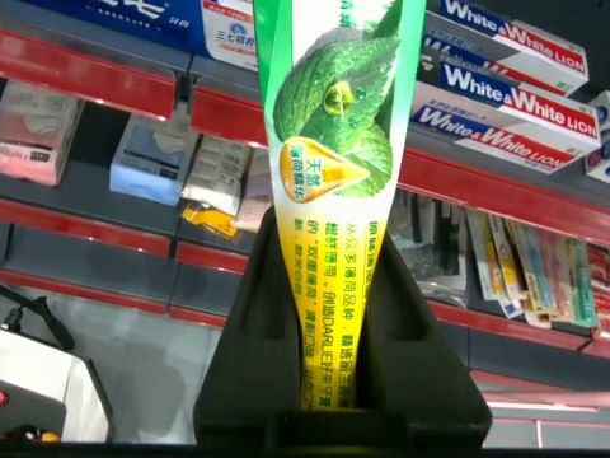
i need the depth for point (582, 260)
Measure in cm.
Somewhere near 94.1 cm.
Depth of point (491, 275) from the viewer in cm?
Its depth is about 86.4 cm.
How far back from the lens is point (80, 339) in cm?
Approximately 102.5 cm.
